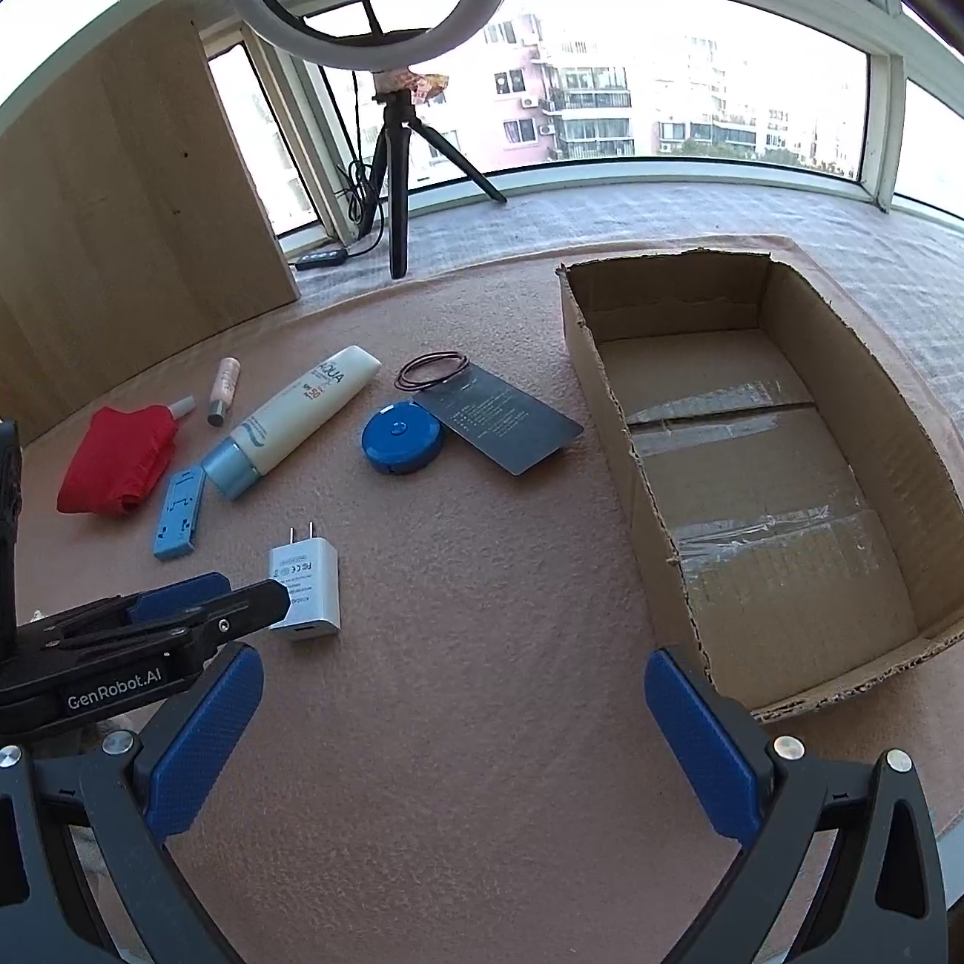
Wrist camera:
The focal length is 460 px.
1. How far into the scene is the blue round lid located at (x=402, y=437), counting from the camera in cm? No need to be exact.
The depth is 25 cm.
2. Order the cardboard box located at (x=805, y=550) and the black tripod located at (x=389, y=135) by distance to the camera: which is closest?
It's the cardboard box.
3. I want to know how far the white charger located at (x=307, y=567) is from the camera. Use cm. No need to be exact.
It's about 21 cm away.
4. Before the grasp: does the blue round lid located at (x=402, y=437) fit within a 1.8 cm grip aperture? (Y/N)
N
